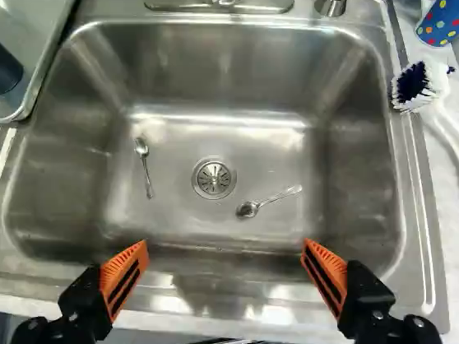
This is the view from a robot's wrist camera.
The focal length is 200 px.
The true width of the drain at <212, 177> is 10.6 centimetres.
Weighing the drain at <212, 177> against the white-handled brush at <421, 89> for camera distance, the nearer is the white-handled brush.
